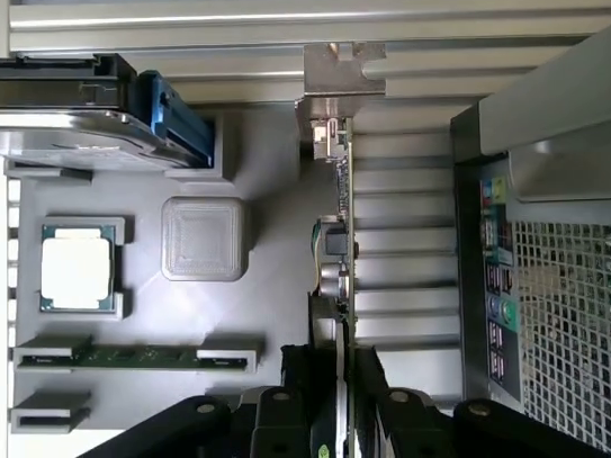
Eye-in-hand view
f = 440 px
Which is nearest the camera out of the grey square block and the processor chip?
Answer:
the grey square block
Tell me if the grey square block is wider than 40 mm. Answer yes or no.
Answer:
no
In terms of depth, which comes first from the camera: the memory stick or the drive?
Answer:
the drive
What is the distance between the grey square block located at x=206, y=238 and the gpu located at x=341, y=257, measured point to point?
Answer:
46 mm
